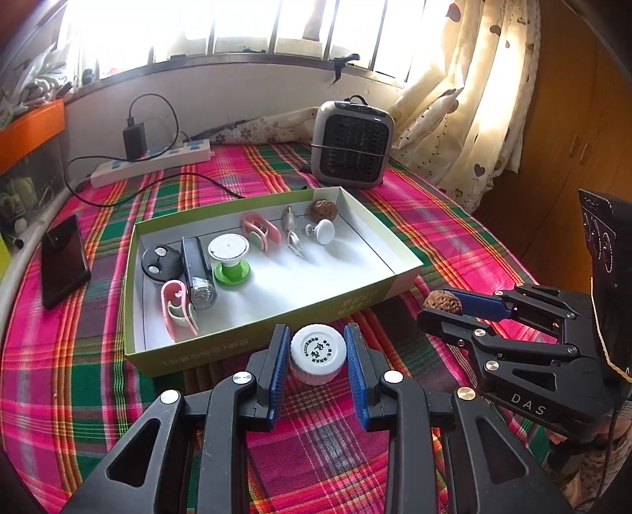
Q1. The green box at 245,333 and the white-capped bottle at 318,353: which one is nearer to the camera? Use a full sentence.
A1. Of the green box at 245,333 and the white-capped bottle at 318,353, the lower depth value goes to the white-capped bottle.

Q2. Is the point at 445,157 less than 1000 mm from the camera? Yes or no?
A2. Yes.

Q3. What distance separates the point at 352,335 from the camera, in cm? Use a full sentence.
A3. The point at 352,335 appears at a camera distance of 10.8 cm.

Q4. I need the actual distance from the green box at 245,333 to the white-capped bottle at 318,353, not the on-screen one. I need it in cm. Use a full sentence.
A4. A straight line from the green box at 245,333 to the white-capped bottle at 318,353 would be 5.6 cm long.

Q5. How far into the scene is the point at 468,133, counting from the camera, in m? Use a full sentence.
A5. The distance between the lens and the point at 468,133 is 0.573 m.

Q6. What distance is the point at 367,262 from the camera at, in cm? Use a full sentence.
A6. In this image, the depth of the point at 367,262 is roughly 24.6 cm.

